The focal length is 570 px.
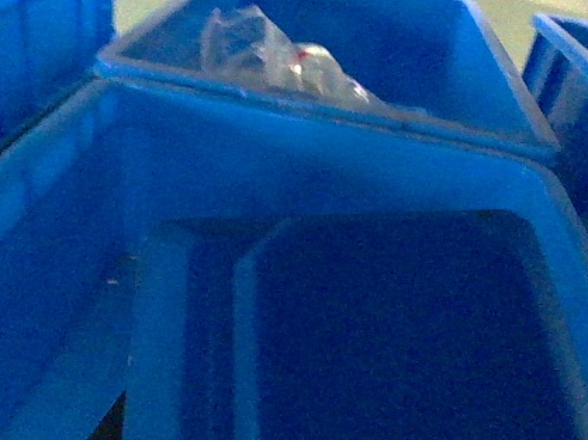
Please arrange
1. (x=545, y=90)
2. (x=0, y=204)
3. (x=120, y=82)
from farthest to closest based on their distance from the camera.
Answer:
(x=545, y=90) → (x=120, y=82) → (x=0, y=204)

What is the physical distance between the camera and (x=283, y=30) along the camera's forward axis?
85.4 centimetres

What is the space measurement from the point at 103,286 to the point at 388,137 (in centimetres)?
24.8

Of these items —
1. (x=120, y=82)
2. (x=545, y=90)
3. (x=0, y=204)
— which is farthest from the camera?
(x=545, y=90)

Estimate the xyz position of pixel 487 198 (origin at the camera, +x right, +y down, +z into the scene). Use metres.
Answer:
(0.140, -0.015, 0.418)

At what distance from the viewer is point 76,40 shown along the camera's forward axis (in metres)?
0.749

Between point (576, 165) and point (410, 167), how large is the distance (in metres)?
0.286

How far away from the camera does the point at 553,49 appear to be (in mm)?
717

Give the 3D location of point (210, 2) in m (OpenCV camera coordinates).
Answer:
(-0.101, -0.263, 0.684)

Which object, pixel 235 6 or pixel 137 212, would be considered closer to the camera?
pixel 137 212

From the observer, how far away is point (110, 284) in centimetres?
44.7

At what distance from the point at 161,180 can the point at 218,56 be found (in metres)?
0.255

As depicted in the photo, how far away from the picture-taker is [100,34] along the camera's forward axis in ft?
2.671

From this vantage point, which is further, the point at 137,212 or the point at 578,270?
the point at 137,212

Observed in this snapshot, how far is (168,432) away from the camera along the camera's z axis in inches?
2.88

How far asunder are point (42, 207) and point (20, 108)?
37.9 centimetres

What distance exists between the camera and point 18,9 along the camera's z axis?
594 mm

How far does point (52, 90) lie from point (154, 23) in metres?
0.259

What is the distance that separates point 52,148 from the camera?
324mm

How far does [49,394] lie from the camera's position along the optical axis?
36.0 centimetres

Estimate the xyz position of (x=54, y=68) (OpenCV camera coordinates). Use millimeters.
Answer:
(-301, -191, 700)

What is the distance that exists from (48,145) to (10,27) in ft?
1.143
